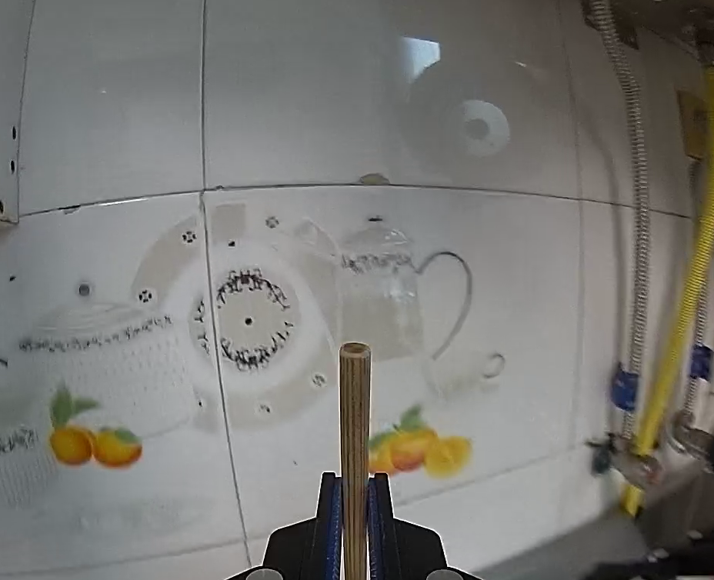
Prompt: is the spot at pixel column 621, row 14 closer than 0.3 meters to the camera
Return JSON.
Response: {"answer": false}

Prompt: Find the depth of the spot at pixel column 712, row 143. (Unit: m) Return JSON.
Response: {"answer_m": 0.376}

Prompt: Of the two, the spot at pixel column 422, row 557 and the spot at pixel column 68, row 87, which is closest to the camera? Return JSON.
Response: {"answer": "spot at pixel column 422, row 557"}

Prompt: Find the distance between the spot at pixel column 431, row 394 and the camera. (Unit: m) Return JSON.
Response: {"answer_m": 0.364}

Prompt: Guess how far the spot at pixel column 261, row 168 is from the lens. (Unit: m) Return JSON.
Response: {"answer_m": 0.302}

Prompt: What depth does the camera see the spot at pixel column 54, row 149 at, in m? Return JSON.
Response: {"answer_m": 0.249}

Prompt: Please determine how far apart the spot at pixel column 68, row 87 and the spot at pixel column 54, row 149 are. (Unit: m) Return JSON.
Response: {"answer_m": 0.043}

